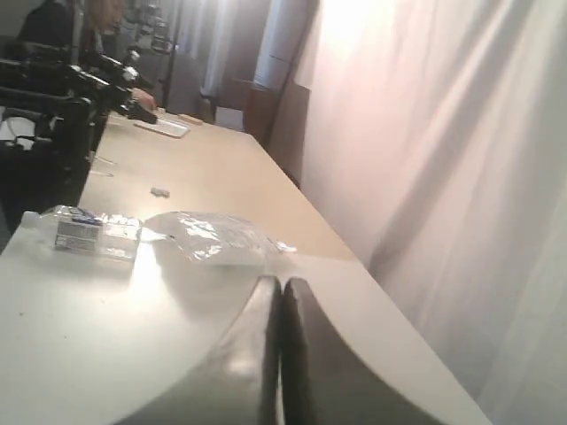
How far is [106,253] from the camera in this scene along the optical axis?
651 millimetres

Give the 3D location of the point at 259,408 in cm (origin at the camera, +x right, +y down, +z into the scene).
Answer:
(-0.3, 3.0, 6.1)

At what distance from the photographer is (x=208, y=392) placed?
2.58 inches

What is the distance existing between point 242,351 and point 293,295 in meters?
0.03

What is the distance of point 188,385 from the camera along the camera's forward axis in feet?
0.22

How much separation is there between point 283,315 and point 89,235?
0.61 meters

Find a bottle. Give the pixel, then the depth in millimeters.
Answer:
(84,232), 638 millimeters

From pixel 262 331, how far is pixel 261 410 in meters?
0.03

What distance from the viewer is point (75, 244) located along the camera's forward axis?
2.101 ft

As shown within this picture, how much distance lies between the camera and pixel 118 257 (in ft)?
2.15

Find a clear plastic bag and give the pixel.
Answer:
(212, 235)

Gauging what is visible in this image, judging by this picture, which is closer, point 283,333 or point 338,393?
point 338,393

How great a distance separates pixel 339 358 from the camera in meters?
0.08

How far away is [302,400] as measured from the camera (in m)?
0.07

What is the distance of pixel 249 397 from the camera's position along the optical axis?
0.210 feet

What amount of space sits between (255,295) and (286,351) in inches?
0.67

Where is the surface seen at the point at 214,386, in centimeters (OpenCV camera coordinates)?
(-1.0, 3.0, 6.8)
